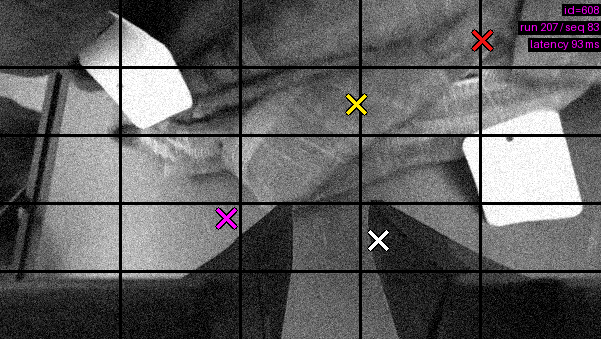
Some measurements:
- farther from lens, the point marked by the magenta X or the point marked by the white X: The point marked by the magenta X.
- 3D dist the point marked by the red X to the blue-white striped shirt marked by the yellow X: 5.2cm.
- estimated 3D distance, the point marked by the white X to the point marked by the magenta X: 10.4cm.
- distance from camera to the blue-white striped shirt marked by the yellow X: 11.6cm.
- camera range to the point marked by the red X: 11.3cm.
